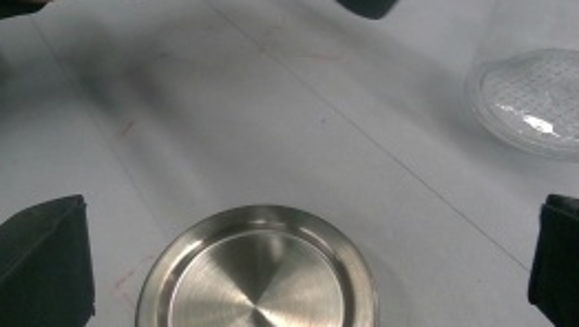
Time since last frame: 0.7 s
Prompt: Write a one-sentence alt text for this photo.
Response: A round, shiny metal object and a clear, rounded item sit on a pale grey surface, with dark gripper fingers at the edges.

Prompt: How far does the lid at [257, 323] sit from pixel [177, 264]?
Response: approx. 1.3 inches

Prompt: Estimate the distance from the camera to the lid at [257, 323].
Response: approx. 5.4 inches

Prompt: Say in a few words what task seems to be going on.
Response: Possibly reaching for a tabletop object

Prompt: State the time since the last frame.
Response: 0.7 s

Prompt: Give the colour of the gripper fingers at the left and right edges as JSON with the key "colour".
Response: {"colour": "black"}

